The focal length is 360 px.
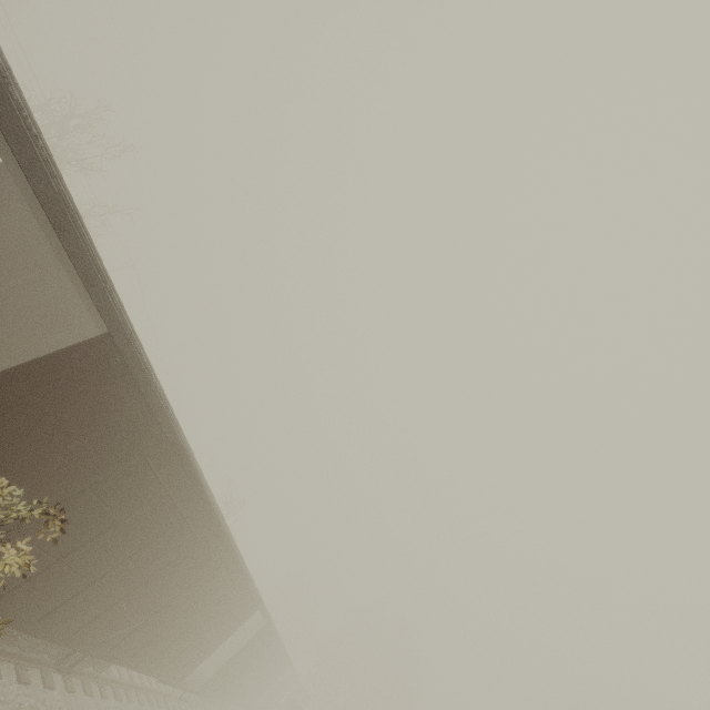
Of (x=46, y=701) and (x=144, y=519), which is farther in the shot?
(x=46, y=701)

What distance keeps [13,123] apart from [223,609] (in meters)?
14.5

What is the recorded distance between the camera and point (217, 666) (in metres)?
21.0

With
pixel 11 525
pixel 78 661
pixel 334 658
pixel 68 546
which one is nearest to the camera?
pixel 11 525

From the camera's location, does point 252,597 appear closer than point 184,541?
No

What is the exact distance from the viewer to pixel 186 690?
13.7 metres

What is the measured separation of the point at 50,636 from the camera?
7.09 metres

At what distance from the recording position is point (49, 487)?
5.32 metres

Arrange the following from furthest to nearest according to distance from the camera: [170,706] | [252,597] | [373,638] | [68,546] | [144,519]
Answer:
[373,638] > [170,706] > [252,597] > [144,519] > [68,546]

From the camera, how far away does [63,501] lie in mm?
5617

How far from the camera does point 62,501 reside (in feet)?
18.4

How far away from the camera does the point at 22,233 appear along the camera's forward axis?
6.18 meters

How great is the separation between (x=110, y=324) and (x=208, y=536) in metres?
6.83

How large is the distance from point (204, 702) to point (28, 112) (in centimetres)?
2632

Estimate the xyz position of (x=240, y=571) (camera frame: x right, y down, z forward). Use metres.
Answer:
(-3.75, 7.09, 11.61)

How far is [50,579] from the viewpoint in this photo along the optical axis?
6316mm

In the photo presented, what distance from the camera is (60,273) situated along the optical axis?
6.83 metres

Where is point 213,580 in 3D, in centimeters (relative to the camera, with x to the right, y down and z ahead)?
(-428, 683, 1073)

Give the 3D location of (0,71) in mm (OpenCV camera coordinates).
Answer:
(-3101, -2480, 3105)

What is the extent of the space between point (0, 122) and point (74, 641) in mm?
9932

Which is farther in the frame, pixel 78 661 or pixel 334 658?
pixel 334 658

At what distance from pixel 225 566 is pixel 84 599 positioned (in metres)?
4.16
